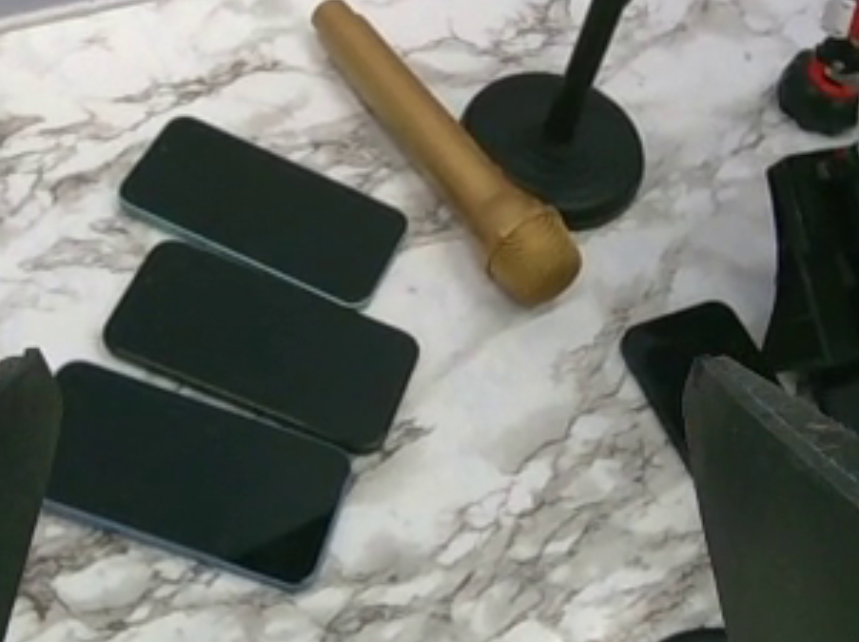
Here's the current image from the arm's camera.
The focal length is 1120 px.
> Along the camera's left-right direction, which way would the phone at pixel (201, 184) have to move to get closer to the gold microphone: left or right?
right
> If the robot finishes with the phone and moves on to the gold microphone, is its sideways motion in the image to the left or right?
right
